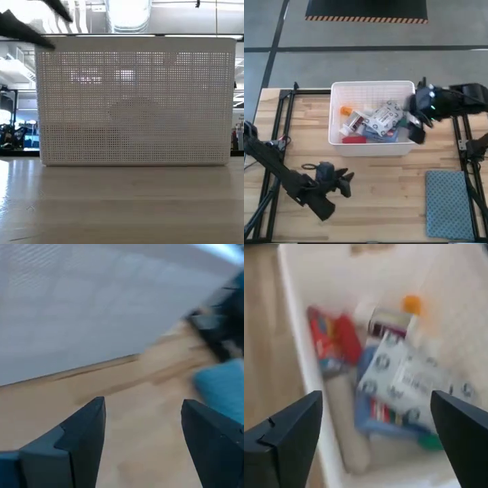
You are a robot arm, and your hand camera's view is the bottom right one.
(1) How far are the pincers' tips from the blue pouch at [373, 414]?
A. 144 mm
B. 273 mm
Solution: B.
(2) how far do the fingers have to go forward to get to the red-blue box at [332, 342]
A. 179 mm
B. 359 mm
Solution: B.
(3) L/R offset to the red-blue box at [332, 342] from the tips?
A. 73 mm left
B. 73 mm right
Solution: A.
